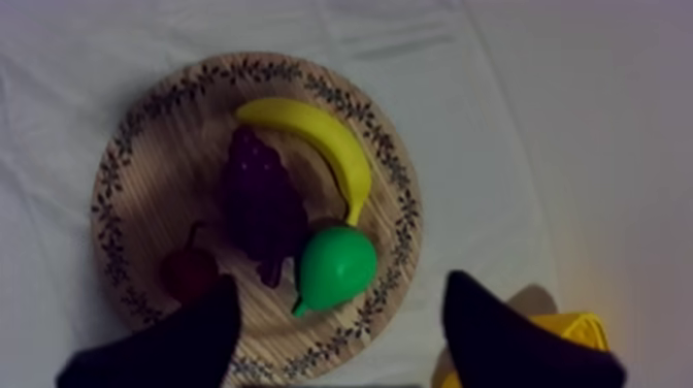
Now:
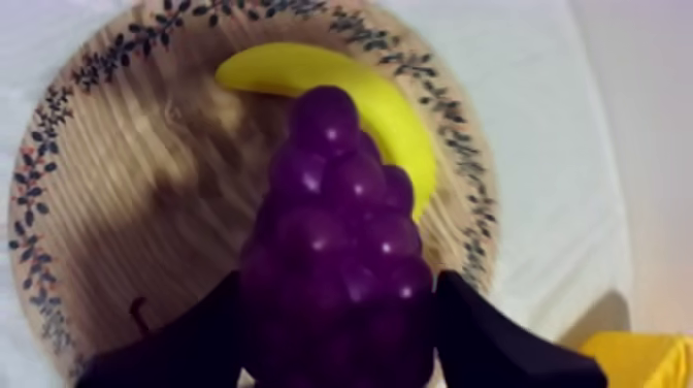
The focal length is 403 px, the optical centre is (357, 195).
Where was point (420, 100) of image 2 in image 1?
[364, 134]
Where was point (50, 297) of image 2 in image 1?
[116, 245]
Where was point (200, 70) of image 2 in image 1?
[224, 111]
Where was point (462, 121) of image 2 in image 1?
[392, 147]
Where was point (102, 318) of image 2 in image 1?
[150, 261]
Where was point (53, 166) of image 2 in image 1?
[128, 161]
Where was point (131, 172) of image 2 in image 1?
[178, 169]
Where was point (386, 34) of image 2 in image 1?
[340, 91]
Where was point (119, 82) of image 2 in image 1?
[174, 114]
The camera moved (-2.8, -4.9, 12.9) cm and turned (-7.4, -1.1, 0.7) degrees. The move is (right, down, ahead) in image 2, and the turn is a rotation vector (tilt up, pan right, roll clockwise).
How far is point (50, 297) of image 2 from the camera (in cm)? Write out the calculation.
In image 1: (116, 245)
Lens distortion: too large to triangulate
Estimated depth ≈ 16.5 cm
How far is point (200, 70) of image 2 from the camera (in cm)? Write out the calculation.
In image 1: (224, 111)
Lens distortion: too large to triangulate
Estimated depth ≈ 19.6 cm
